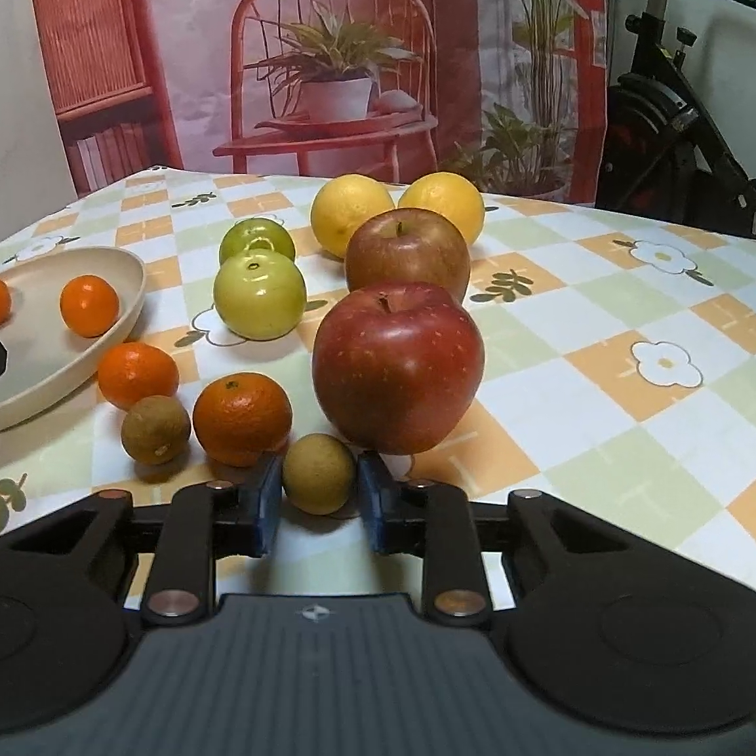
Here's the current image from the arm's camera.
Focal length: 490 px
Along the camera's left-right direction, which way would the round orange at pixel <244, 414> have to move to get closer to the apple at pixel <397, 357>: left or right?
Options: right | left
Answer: right
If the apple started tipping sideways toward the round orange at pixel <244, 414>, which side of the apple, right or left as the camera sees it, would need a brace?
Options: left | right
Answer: left
